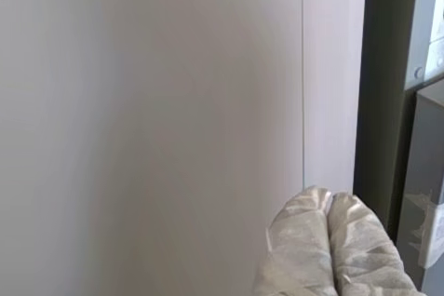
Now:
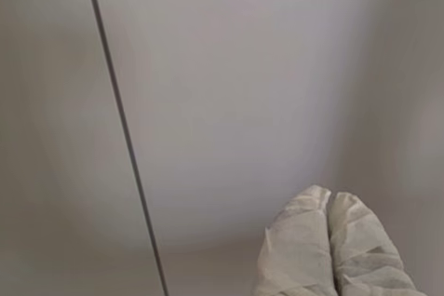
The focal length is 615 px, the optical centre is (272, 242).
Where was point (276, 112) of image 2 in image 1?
out of view
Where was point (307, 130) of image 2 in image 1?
out of view
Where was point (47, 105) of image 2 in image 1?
out of view
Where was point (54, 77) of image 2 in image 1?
out of view
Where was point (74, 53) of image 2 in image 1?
out of view
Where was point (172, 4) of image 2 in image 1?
out of view
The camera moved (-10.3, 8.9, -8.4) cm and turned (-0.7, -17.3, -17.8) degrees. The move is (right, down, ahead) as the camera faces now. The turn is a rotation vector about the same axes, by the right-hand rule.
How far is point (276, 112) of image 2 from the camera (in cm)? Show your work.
Same point in image 1: out of view, so can't triangulate
Depth ~ 53.4 cm
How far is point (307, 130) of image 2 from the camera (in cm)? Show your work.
Same point in image 1: out of view, so can't triangulate
Depth ~ 55.4 cm
